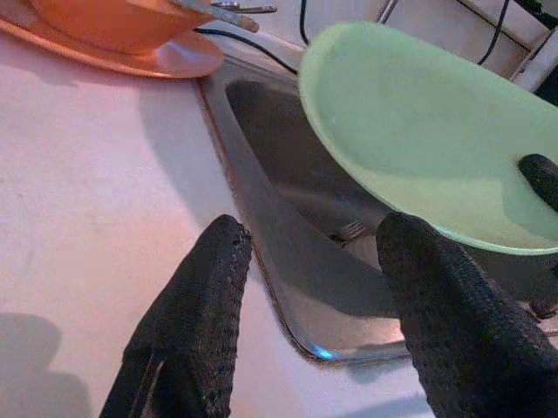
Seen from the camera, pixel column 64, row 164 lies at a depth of 0.167 m.
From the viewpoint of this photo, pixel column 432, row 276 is 0.072 m away.
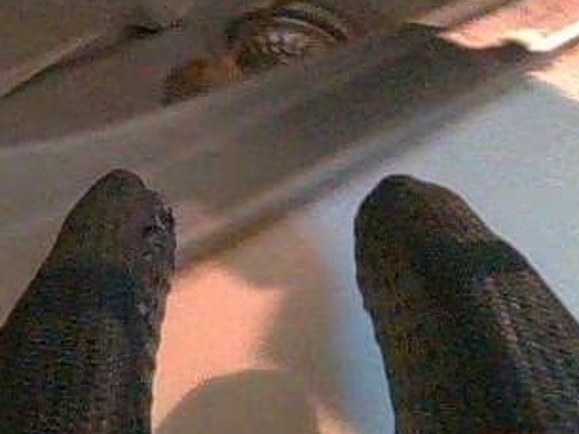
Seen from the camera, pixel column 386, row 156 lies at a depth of 0.148 m.
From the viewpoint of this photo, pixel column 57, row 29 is 0.459 m away.
